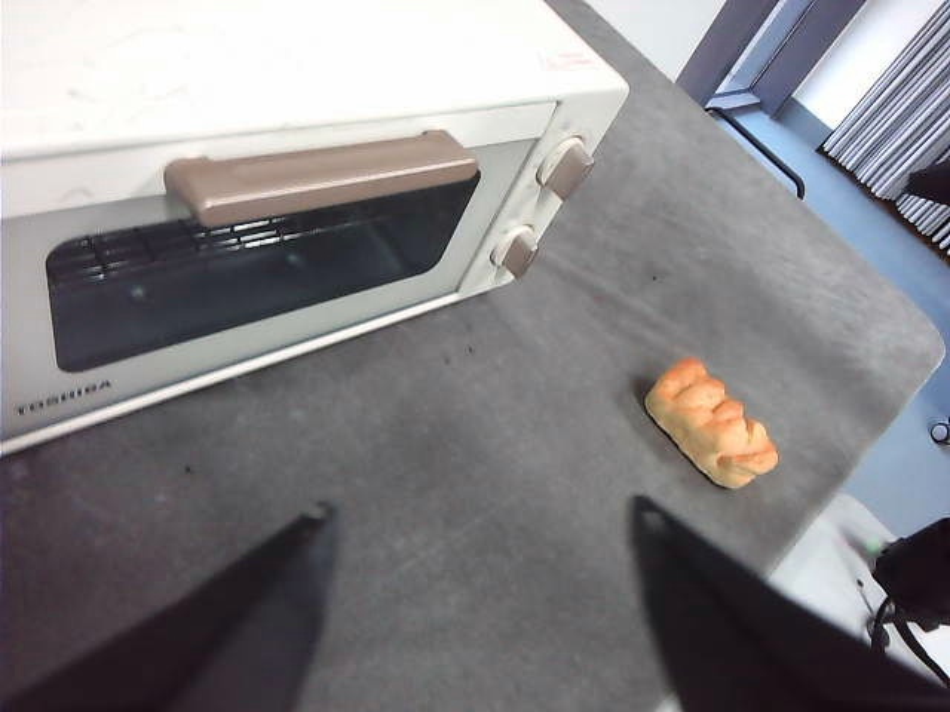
(1) How far must the fingertips go to be at the small golden-orange lumpy bun @ (710,422)? Answer in mm. Number only.
Solution: 426
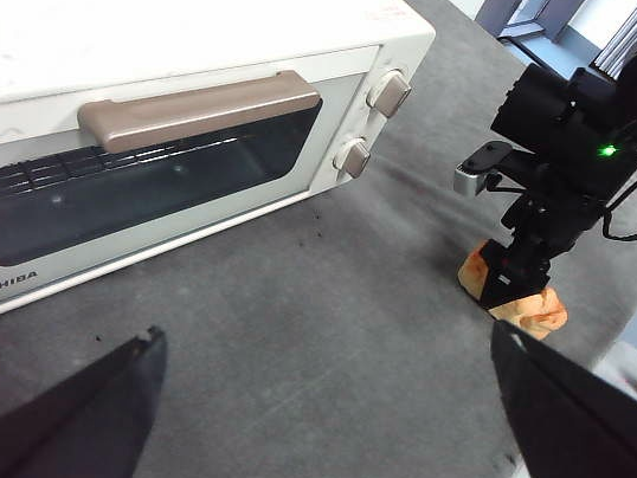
(2) How far must the fingertips go to be at the golden bread @ (539,309)? Answer in mm. Number only.
Solution: 429
